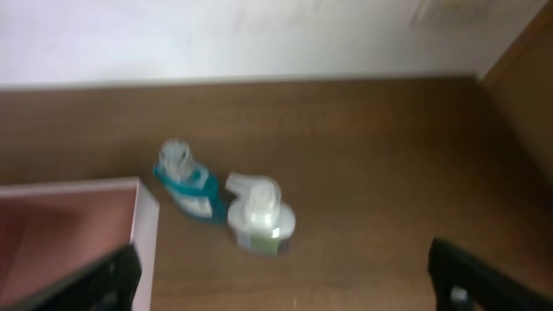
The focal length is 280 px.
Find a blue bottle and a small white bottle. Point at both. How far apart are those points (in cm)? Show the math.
Blue bottle: pixel (191, 182), depth ≈ 31.6 cm
Small white bottle: pixel (262, 218), depth ≈ 30.4 cm
Difference in the image plane ≈ 8.9 cm
Depth difference = 31.6 - 30.4 = 1.2 cm
Distance = √(difference in the image plane² + depth difference²) = √(8.9² + 1.2²) = 9.0 cm
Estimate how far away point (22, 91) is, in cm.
54.7
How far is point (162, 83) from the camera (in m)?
0.58
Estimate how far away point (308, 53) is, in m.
0.56
